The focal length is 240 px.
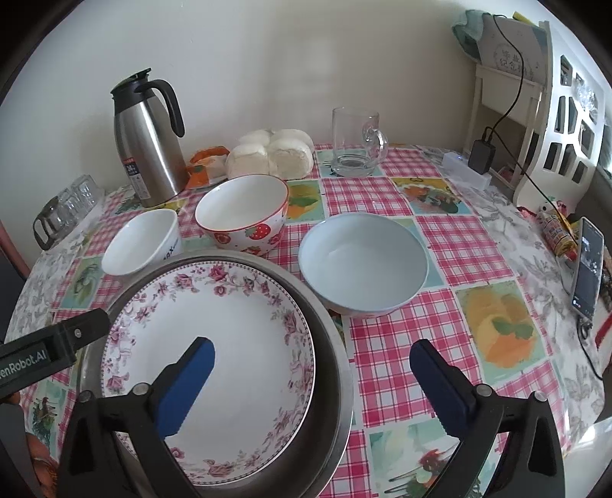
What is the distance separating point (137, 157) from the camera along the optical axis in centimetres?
30.6

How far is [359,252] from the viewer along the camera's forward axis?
236 millimetres

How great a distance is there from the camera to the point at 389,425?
15.3 centimetres

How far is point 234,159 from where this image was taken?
337mm

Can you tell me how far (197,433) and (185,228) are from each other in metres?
0.292

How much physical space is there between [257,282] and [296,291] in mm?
36

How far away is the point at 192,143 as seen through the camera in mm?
486

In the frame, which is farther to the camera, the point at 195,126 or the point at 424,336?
the point at 195,126

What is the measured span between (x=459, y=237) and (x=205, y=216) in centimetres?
33.7

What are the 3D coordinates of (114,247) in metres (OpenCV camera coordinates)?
(-0.258, -0.030, 0.230)

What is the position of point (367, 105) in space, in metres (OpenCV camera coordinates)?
(0.141, -0.403, 0.461)

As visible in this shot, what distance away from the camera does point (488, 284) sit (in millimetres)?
229

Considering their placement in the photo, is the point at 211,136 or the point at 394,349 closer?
the point at 394,349

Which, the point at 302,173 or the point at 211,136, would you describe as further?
the point at 211,136

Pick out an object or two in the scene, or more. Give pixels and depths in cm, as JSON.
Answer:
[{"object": "checked oilcloth table", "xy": [439, 229], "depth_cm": 29.2}, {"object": "steel basin", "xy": [337, 363], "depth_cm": 13.8}, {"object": "floral plate", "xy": [229, 344], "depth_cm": 18.0}]

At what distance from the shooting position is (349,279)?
0.220m

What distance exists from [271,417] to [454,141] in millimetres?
759

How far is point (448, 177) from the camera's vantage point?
15.39 inches
